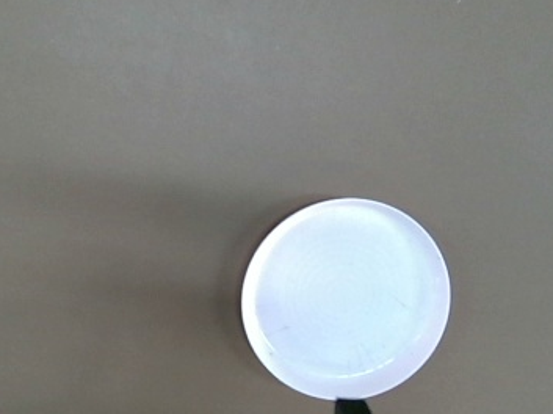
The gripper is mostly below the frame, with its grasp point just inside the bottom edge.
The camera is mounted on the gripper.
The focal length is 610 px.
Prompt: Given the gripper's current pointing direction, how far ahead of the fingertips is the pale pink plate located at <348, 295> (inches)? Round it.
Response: 15 in from the fingertips.

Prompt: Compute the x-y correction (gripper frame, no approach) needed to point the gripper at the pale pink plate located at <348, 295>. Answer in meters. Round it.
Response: Shift 0.15 m to the right and 0.08 m down.

